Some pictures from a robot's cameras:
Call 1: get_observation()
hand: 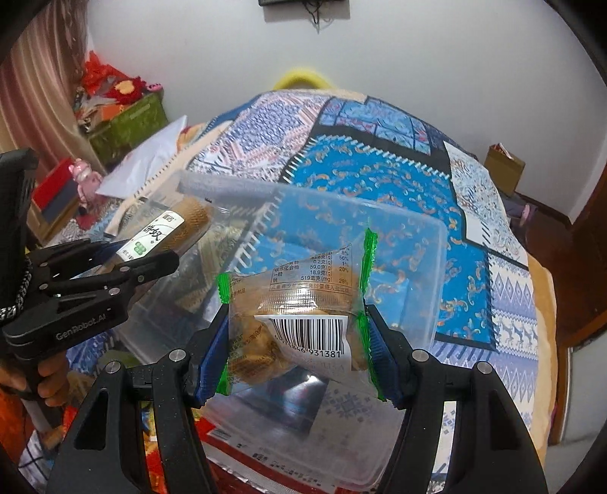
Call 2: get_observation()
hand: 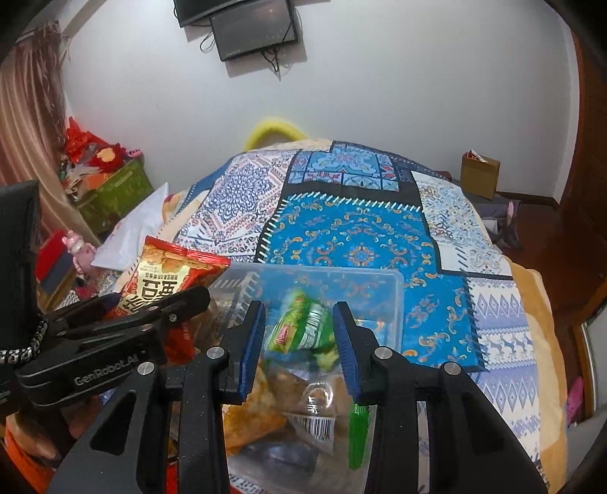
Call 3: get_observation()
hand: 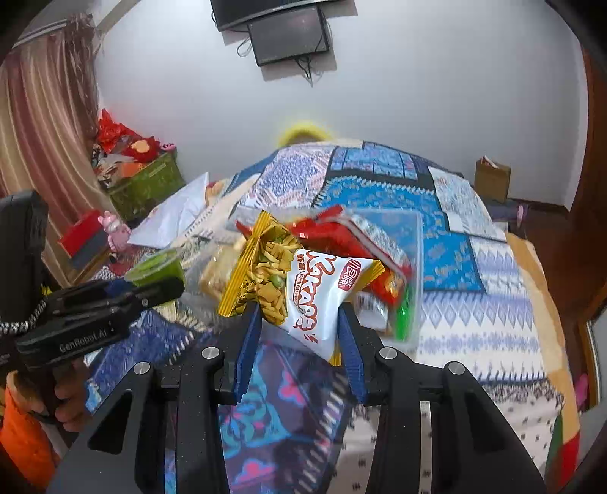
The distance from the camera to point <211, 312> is 25 cm.
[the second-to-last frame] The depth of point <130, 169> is 124 cm.
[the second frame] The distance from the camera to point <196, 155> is 130 cm.
